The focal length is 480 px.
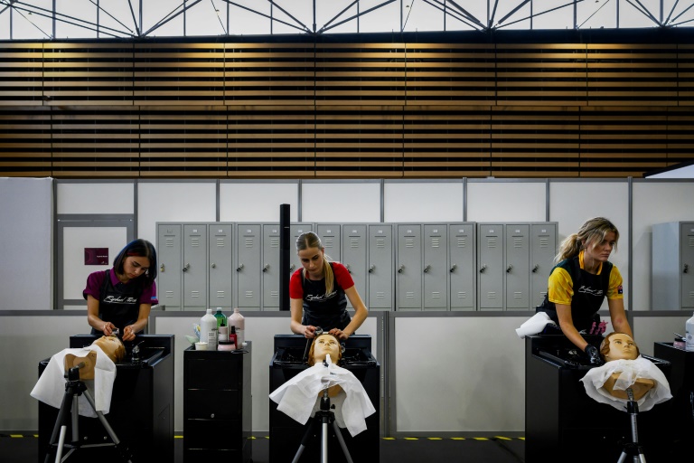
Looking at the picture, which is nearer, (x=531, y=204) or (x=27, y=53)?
(x=531, y=204)

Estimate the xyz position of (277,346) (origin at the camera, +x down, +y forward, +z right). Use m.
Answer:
(0.74, 3.07, -0.44)

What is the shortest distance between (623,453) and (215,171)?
584 centimetres

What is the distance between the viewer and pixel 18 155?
6.91m

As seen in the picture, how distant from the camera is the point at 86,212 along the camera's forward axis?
580cm

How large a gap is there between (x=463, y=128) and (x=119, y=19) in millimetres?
5235

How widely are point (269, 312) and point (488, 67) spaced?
4.88m

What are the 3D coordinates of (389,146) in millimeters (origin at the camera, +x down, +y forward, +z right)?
(-1216, 6840, 611)

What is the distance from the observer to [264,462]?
12.2 ft

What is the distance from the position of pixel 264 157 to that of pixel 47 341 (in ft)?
12.0

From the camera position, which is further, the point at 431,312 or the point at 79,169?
the point at 79,169

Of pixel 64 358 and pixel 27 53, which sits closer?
pixel 64 358

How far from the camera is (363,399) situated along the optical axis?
2.50m

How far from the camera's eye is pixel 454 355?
4.31 meters

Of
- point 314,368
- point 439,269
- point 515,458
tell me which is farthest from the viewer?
point 439,269

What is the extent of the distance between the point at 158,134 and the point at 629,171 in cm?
680

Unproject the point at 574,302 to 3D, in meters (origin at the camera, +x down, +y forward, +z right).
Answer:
(0.45, 3.07, 1.45)

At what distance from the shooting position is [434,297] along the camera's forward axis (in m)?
5.40

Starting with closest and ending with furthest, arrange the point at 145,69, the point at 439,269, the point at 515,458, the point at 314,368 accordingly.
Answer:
1. the point at 314,368
2. the point at 515,458
3. the point at 439,269
4. the point at 145,69

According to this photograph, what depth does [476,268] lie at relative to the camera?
213 inches

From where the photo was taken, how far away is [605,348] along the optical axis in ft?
8.87

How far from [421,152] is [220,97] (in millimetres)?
2961

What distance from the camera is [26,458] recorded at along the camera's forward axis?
12.3 feet
